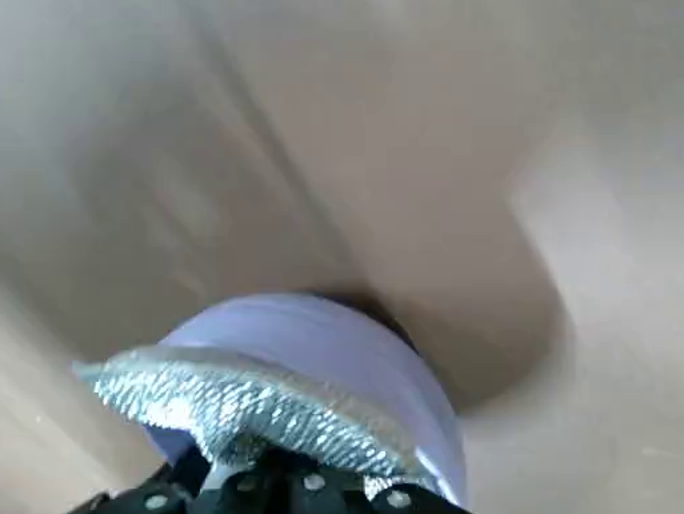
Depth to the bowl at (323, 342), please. The camera depth at the bowl at (323, 342) is 13.8 cm.
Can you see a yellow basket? No
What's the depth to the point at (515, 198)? The range from the camera to the point at (515, 198) is 14.4 cm.
